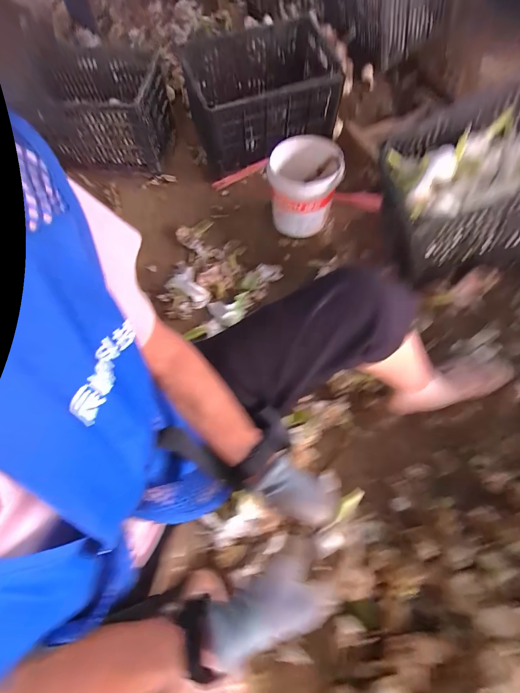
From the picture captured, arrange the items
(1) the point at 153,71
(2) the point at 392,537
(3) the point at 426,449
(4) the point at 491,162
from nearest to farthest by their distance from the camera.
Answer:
(2) the point at 392,537
(3) the point at 426,449
(4) the point at 491,162
(1) the point at 153,71

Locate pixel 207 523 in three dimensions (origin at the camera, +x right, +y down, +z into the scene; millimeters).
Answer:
(-98, 332, 562)

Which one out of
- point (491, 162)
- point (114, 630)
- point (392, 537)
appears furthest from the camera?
point (491, 162)

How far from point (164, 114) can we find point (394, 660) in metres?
1.538

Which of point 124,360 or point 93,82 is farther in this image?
point 93,82

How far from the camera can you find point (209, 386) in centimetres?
37.7

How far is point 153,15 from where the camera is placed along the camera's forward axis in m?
1.388

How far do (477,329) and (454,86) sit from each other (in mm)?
960

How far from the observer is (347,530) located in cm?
58.6

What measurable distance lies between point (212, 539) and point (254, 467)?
0.308m

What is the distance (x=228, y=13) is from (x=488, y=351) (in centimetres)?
181.0

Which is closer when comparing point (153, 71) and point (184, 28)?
point (153, 71)

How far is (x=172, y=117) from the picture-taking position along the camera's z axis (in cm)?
110.2

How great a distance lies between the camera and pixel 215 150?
3.476 ft

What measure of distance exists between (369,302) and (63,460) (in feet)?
1.006

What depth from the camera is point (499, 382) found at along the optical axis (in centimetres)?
61.4

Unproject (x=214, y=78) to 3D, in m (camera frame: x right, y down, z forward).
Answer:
(-0.172, -1.019, 1.138)

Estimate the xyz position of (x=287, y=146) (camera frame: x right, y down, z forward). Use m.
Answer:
(0.077, -0.564, 0.842)

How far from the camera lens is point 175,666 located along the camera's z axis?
0.901 ft

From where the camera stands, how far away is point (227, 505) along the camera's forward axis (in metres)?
0.575

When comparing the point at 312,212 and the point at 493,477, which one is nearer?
the point at 493,477

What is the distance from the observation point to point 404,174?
74.6 centimetres

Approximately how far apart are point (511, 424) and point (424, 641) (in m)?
0.424
